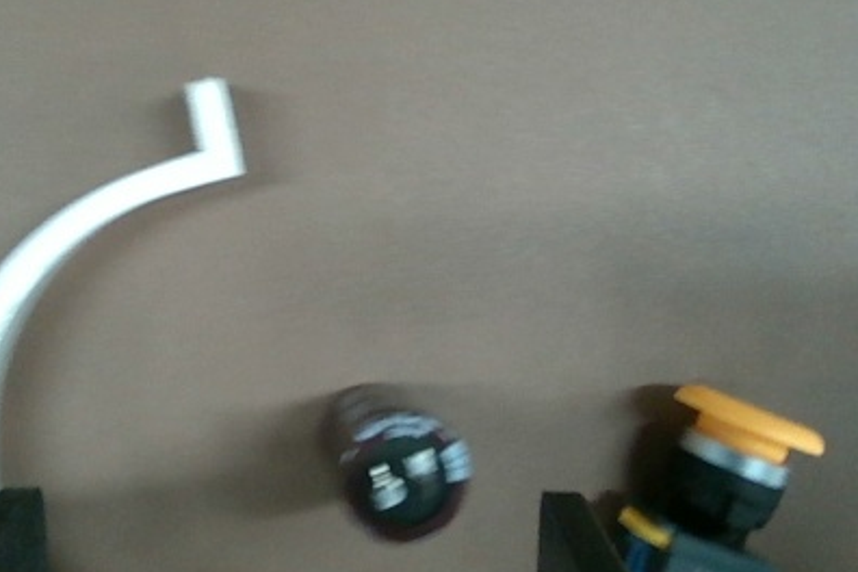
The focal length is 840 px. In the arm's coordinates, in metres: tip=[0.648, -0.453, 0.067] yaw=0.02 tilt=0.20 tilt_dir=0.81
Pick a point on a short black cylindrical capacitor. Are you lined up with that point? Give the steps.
Short black cylindrical capacitor: at (404, 462)
Spot straight below the gripper: (274, 463)
Error right in the picture ≈ 0.027 m
Error up in the picture ≈ 0.009 m
Picture right, in the arm's axes = (cos(yaw), sin(yaw)) = (cos(0.02), sin(0.02)) = (1.000, 0.020)
Picture up, in the arm's axes = (-sin(yaw), cos(yaw)) = (-0.020, 1.000)
Move = error right · picture right + error up · picture up = 0.027 · (1.000, 0.020) + 0.009 · (-0.020, 1.000) = (0.027, 0.010) m
Goal = tip + move = (0.648, -0.453) + (0.027, 0.010) = (0.675, -0.443) m
Distance to move = √(0.027² + 0.010²) = 0.029 m
Lined up (within 0.02 m)? 0.029 ≥ 0.02, so no
